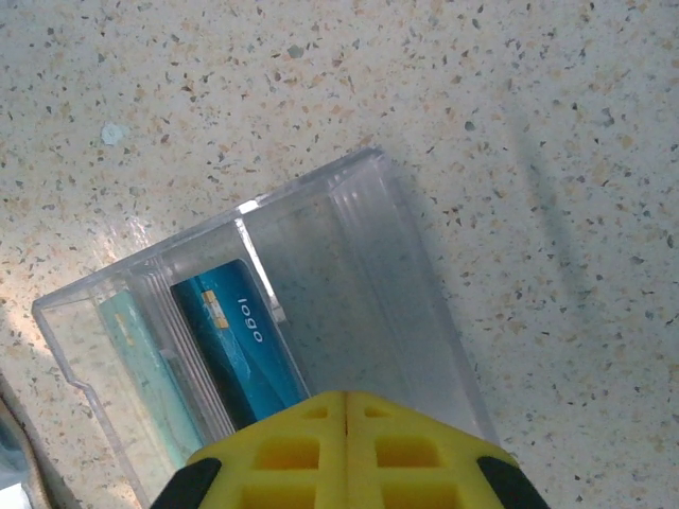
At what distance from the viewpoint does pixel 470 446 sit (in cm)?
6.5

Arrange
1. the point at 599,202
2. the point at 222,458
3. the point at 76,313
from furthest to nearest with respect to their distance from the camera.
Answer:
the point at 76,313 → the point at 599,202 → the point at 222,458

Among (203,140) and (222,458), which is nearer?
(222,458)

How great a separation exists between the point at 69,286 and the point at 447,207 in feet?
0.466

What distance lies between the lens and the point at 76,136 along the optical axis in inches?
5.82

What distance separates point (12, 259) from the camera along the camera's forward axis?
15.6 cm

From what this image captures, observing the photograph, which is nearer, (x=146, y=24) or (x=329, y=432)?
(x=329, y=432)

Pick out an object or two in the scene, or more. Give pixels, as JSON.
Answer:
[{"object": "clear plastic box", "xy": [349, 256]}]

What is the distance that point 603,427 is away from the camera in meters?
0.147

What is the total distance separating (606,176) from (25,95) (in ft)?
0.665

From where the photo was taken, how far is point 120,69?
0.143 m

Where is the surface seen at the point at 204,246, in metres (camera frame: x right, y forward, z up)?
(-0.049, 0.149, 0.004)

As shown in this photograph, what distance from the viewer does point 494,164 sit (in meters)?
0.138

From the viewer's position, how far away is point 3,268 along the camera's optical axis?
0.157 m

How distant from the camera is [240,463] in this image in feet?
0.202

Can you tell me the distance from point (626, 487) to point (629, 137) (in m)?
0.124

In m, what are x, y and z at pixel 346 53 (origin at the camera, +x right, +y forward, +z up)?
(0.002, 0.137, 0.068)

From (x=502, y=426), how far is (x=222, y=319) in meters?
0.106
